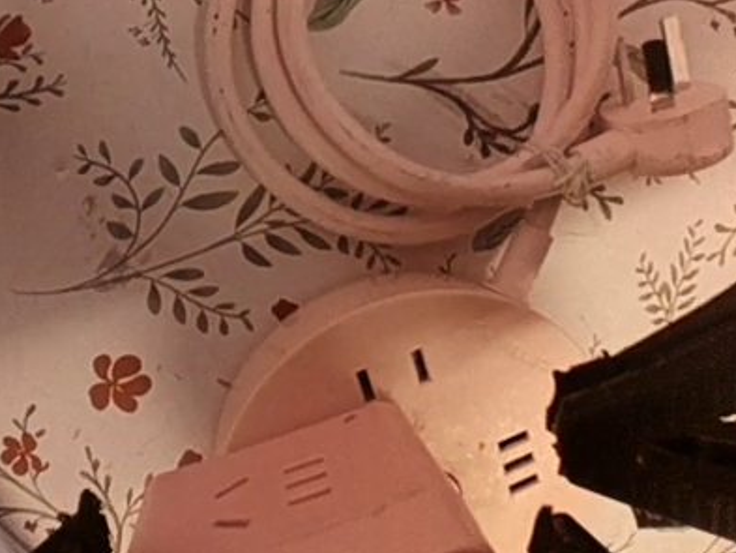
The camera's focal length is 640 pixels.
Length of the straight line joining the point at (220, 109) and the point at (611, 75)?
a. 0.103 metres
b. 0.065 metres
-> a
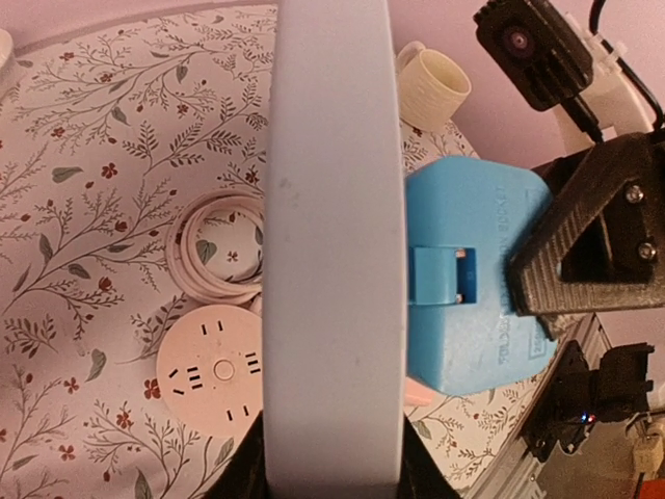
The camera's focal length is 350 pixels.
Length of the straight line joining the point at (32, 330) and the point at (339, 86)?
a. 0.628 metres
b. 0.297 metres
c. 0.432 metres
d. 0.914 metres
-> b
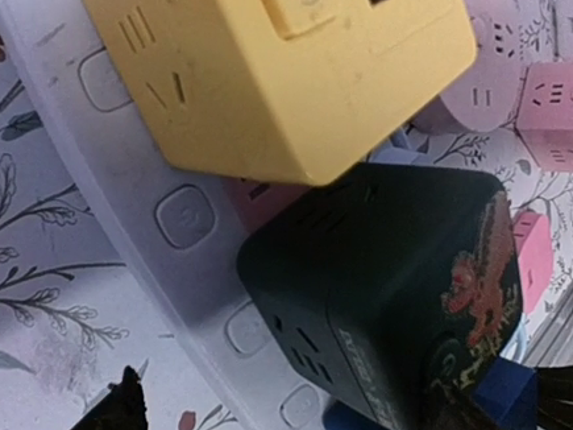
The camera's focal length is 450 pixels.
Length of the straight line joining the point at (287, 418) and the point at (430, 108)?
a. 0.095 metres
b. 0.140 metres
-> b
